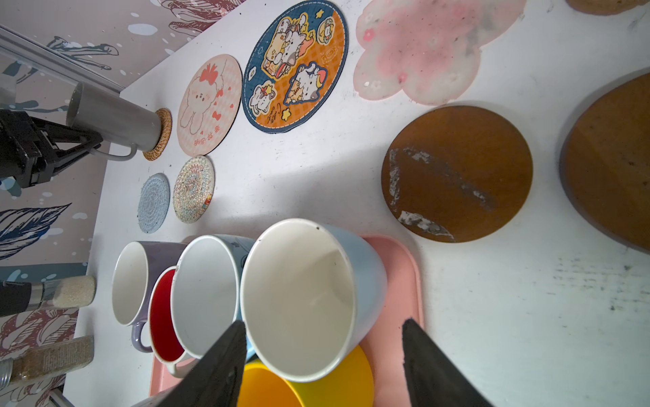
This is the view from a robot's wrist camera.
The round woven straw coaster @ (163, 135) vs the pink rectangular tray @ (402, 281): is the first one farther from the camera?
Yes.
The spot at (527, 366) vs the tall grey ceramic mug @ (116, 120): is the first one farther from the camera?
No.
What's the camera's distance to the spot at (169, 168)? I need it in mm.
Approx. 440 mm.
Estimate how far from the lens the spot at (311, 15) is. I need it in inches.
Approx. 12.3 in.
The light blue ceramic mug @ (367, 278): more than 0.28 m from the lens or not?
No.
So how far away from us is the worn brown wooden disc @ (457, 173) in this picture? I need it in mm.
Approx. 188 mm.
